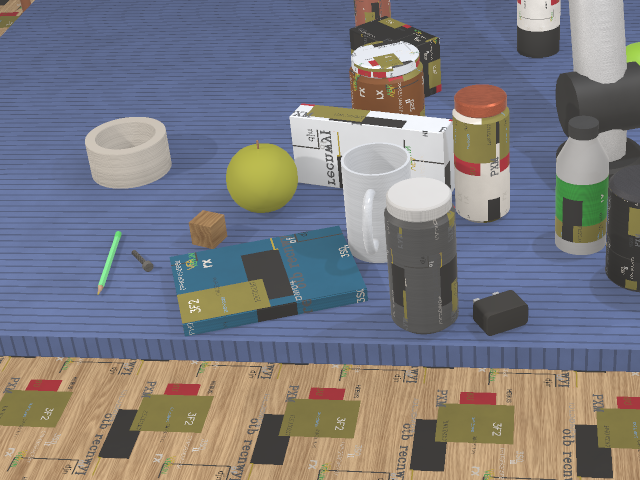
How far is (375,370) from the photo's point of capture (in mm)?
2601

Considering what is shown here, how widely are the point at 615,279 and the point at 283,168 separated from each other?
1.282 feet

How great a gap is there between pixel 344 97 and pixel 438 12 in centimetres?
31.8

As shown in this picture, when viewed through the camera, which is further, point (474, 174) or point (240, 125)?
point (240, 125)

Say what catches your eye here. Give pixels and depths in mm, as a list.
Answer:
- jar [421,255]: 1125 mm
- plug [500,312]: 1158 mm

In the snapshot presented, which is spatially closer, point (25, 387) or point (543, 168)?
point (543, 168)

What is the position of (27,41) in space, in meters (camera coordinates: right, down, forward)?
(-0.468, -0.318, 1.932)

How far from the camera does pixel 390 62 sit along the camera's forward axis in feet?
4.65

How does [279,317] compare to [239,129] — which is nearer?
[279,317]

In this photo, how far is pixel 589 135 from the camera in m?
1.21

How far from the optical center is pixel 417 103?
1.45 m

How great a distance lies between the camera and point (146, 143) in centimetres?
148.0

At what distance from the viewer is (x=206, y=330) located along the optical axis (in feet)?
3.98

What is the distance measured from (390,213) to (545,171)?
1.219ft

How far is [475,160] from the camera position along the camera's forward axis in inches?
51.12

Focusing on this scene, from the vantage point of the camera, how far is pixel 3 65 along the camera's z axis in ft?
6.09

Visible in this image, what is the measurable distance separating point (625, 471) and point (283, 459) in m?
0.66

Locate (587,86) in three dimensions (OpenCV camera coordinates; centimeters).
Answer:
(29.2, -16.8, 131.9)
